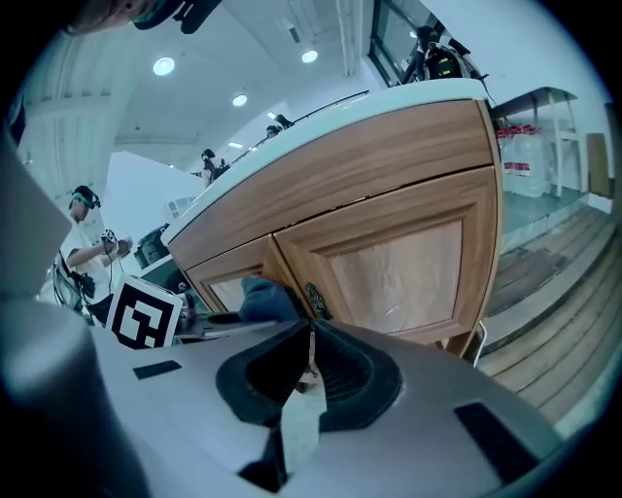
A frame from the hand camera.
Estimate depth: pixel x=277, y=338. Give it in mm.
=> 72 mm.
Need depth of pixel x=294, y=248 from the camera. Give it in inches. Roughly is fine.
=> 7 in.
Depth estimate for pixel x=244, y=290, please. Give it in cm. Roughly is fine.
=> 20 cm.
